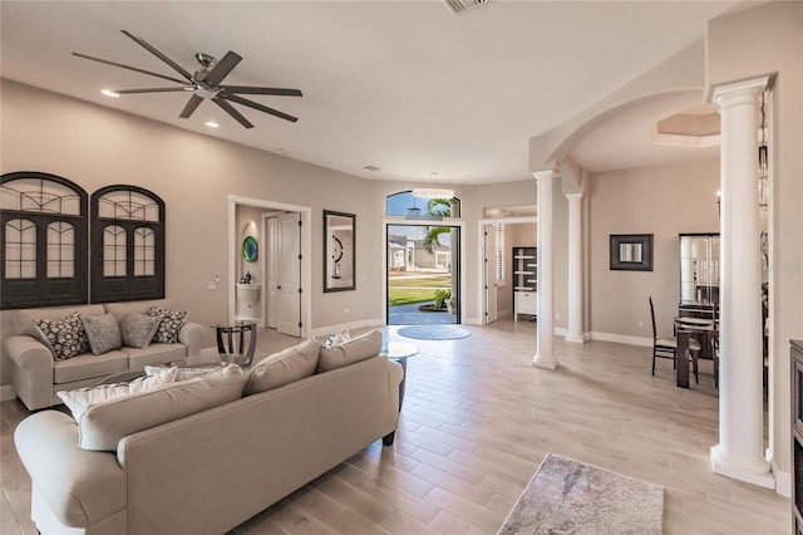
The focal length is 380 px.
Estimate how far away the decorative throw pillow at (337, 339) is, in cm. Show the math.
Opposite edges: (323, 343), (350, 336)
True size ≈ 22.3 cm
Apparent size = sqrt((350 - 323)^2 + (343 - 336)^2) = 28 px
Depth = focal length * true size / apparent size = 380 * 22.3 / 28 = 302.6 cm
